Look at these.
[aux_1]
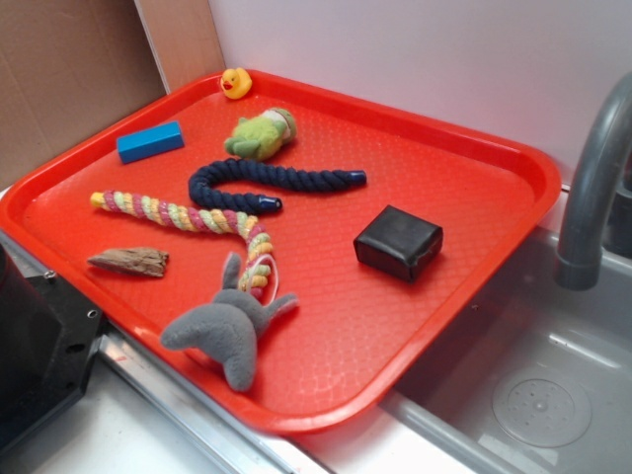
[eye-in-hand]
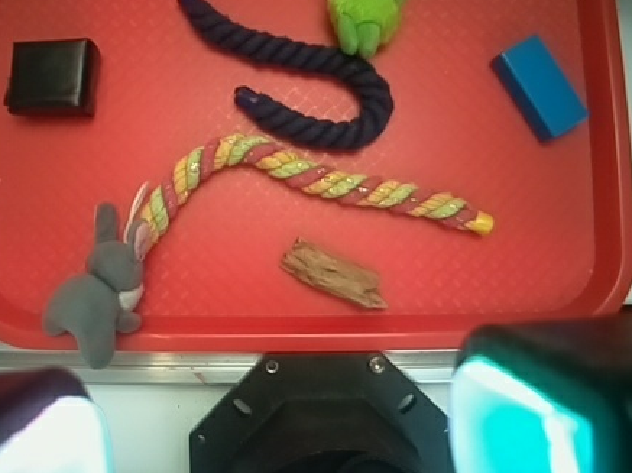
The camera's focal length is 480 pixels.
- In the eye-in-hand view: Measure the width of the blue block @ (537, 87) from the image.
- 3.3 cm
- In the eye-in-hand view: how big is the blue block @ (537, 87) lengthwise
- 6.0 cm
